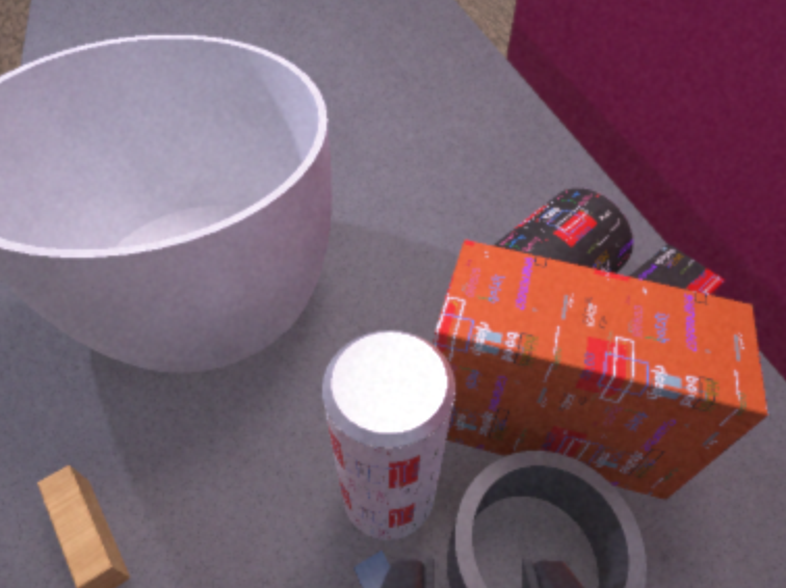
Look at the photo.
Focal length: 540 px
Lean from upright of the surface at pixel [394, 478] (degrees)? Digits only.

0

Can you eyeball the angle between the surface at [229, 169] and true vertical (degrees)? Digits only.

15

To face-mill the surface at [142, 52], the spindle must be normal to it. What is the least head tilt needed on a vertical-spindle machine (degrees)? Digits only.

90

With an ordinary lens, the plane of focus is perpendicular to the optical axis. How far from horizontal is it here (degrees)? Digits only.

39

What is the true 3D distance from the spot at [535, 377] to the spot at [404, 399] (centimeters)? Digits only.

8.1

